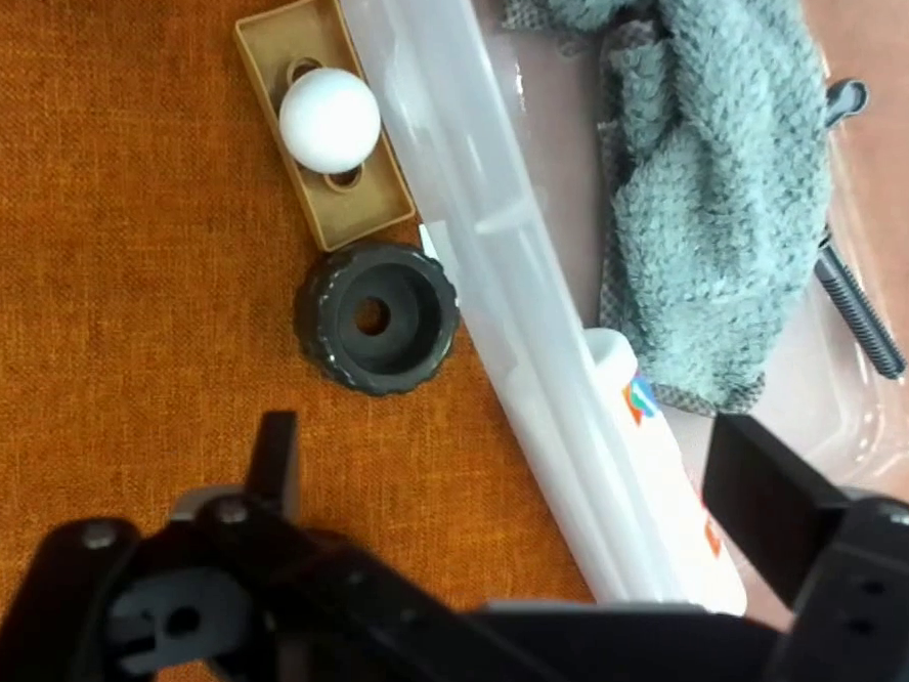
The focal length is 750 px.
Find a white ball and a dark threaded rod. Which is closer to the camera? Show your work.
White ball: at (330, 121), depth ~ 26.2 cm
Dark threaded rod: at (859, 308), depth ~ 35.4 cm
Depths: 26.2 < 35.4
Answer: white ball
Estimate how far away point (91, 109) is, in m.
0.272
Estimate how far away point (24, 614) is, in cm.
9.2
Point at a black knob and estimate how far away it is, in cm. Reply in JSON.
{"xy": [377, 318], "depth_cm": 30.6}
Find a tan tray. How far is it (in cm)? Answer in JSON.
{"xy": [362, 212], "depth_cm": 30.3}
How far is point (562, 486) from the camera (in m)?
0.329
